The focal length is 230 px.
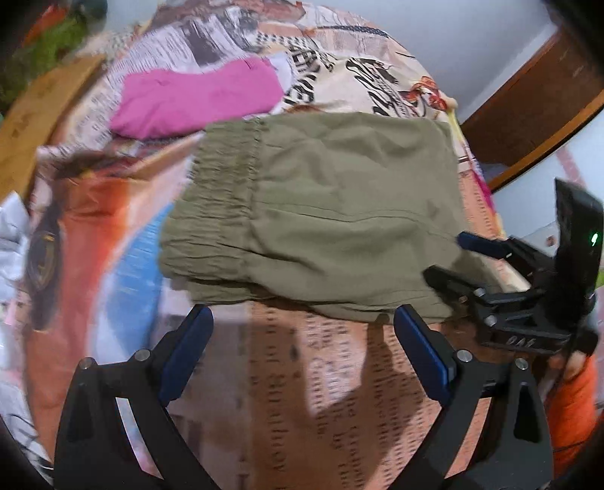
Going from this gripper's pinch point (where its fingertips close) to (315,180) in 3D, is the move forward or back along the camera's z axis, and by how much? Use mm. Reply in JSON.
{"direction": "forward", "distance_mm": 34}

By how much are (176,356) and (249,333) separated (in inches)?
2.13

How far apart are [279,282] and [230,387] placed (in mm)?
63

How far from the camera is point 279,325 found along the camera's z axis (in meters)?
0.12

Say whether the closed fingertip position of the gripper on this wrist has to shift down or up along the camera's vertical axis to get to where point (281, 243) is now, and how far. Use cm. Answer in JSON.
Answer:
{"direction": "up", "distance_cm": 3.5}

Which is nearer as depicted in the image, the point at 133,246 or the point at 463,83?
the point at 133,246

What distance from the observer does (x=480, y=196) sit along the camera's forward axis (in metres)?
0.35

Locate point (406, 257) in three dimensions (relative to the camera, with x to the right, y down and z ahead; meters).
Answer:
(0.072, 0.010, 0.151)

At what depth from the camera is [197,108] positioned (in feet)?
0.81

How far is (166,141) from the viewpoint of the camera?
0.784 ft

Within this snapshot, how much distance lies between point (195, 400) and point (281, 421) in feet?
0.15

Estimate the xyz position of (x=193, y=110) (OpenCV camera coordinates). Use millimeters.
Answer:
(-144, -174, 243)

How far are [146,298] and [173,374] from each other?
8.7cm

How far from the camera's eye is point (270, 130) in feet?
0.63

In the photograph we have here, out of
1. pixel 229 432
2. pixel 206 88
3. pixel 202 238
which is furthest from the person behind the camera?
pixel 206 88

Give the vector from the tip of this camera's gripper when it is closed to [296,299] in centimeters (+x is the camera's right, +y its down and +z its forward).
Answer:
(-0.3, -0.6, -1.1)

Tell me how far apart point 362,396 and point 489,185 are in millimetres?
1581

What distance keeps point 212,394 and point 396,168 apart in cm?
25.4

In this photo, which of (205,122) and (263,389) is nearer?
(263,389)

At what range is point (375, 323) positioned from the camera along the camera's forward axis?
126mm

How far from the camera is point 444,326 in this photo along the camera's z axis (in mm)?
144

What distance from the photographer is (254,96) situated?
263 mm

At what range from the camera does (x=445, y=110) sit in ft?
1.36

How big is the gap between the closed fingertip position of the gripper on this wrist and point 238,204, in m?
0.07

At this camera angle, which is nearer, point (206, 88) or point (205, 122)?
point (205, 122)

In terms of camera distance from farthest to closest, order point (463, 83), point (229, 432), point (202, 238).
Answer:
1. point (463, 83)
2. point (202, 238)
3. point (229, 432)

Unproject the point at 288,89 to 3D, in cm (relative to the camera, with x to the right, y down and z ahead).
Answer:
(-2.2, -22.3, 28.1)
